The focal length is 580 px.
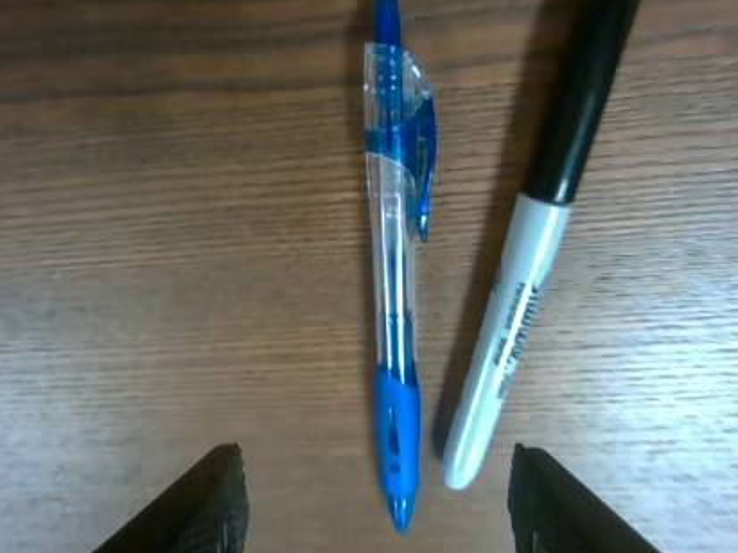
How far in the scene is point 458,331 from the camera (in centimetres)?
15.6

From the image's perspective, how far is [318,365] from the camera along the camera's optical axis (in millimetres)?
164

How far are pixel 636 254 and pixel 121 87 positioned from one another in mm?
133

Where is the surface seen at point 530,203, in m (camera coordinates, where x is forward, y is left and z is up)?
(0.133, -0.037, 0.017)

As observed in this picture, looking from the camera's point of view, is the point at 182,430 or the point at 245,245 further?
the point at 182,430

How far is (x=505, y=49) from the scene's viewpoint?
0.129m

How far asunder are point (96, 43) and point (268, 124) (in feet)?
0.146

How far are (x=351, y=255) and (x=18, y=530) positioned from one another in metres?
0.152

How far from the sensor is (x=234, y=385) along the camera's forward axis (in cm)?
16.9

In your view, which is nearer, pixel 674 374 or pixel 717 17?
pixel 717 17

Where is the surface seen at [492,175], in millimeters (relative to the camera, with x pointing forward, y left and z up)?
(140, -30, 25)

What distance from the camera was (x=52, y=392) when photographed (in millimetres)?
175

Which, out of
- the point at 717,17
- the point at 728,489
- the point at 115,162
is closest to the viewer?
the point at 717,17

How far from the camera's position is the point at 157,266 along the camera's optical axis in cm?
15.7

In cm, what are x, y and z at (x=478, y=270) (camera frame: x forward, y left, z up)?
(14.9, -2.8, 0.2)

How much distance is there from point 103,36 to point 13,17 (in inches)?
0.86

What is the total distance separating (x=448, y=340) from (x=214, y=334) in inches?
2.53

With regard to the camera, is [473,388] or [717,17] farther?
[473,388]

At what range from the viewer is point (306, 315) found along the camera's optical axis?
0.159 m

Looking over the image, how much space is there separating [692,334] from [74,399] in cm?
17.6

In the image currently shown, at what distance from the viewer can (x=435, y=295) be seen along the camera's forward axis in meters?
0.153

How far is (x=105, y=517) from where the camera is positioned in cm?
19.2

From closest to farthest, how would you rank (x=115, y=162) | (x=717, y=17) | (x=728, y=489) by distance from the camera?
1. (x=717, y=17)
2. (x=115, y=162)
3. (x=728, y=489)
